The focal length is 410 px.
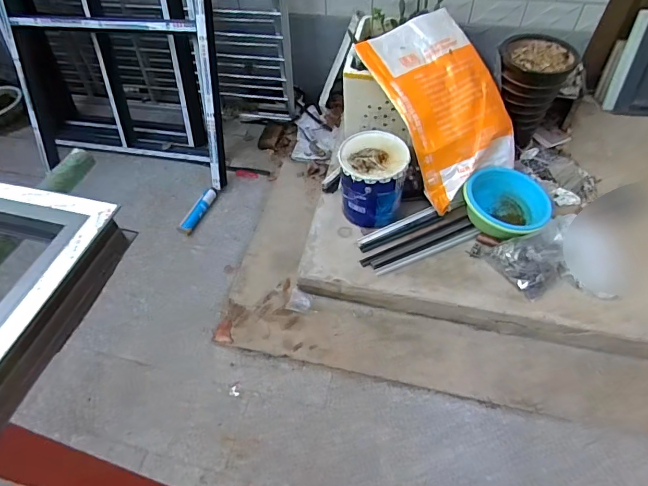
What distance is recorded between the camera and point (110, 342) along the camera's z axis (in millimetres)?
1751

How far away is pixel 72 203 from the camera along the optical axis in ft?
2.20

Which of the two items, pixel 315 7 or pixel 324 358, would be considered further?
pixel 315 7

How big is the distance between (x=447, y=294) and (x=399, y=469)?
0.69 m

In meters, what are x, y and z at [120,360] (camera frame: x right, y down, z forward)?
(-0.858, 0.495, 1.721)

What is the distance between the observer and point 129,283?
1.88 meters

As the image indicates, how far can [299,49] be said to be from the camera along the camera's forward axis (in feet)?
8.39

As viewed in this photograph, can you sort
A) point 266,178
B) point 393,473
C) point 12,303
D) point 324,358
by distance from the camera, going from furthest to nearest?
point 266,178 > point 324,358 > point 393,473 > point 12,303

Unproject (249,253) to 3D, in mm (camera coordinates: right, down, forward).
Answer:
(-360, 52, 1972)

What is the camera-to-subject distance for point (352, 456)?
1.45 meters

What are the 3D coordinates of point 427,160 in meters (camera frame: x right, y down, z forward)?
(0.464, -0.368, 1.825)

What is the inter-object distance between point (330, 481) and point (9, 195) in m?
1.28

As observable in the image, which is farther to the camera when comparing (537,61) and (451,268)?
(537,61)

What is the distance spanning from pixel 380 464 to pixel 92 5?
2.56 metres

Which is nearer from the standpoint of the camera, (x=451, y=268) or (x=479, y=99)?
(x=451, y=268)

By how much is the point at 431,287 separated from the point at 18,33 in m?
2.42

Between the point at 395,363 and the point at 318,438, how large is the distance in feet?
1.34

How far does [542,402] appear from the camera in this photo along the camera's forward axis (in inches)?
62.34

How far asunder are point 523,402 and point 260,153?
1839 mm

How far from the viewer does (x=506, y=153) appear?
6.626 feet

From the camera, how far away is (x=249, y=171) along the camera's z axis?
235.7 centimetres

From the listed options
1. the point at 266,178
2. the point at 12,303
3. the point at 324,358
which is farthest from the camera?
the point at 266,178

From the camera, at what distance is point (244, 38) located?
95.75 inches
